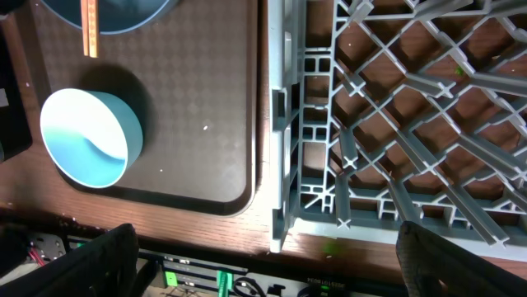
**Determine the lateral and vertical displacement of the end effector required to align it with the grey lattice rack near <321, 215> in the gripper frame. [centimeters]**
6.6 cm right / 12.0 cm down

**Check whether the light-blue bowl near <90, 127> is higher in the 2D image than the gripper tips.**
yes

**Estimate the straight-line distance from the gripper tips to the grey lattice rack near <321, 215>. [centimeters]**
~21.4 cm

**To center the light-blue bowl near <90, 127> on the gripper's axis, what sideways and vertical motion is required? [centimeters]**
22.7 cm left / 5.1 cm down

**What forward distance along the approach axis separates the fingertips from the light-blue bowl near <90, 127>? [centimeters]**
~25.7 cm

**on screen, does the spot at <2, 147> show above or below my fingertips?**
above

